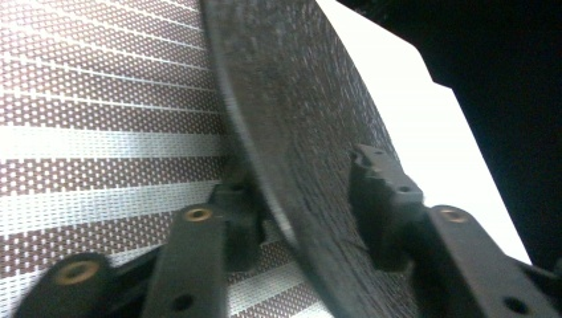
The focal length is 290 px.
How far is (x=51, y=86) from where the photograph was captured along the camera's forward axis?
10.1 centimetres

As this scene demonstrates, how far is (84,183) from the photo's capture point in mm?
97

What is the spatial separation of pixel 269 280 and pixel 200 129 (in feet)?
0.25

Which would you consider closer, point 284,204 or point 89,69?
point 284,204

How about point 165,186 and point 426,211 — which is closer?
point 426,211

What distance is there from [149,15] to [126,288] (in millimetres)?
129

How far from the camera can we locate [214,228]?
67 millimetres

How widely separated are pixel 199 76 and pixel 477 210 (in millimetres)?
374

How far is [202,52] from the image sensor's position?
0.15 metres

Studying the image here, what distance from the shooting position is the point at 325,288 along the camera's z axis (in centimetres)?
7.4

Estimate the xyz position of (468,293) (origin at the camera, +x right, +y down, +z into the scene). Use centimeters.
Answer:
(3.4, 2.4, 5.2)

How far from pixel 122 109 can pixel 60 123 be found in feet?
0.07

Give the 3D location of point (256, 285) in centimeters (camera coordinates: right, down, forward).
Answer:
(-1.1, 5.5, 12.6)

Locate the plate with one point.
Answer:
(298, 119)

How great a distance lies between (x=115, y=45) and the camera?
12.3 centimetres

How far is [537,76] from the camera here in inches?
34.47

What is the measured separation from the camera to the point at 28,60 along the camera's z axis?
99 mm

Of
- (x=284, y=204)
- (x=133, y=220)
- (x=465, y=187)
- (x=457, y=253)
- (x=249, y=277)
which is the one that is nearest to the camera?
(x=457, y=253)
